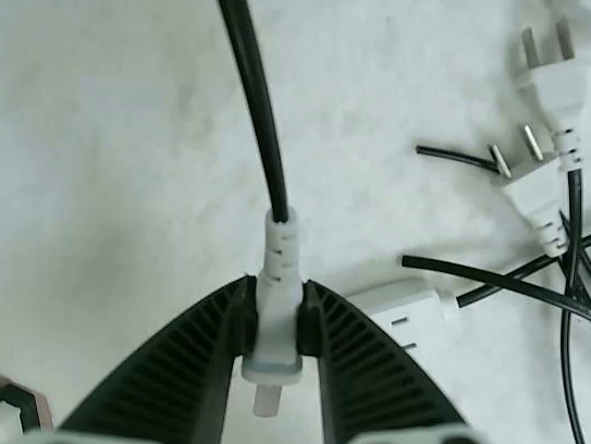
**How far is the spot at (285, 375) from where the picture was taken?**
~12.6 cm

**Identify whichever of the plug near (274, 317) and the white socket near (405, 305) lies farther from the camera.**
the white socket

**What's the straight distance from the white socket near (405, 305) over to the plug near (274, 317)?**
~8.8 cm

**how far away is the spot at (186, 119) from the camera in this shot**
~20.1 cm

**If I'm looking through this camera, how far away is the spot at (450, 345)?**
~22.2 cm

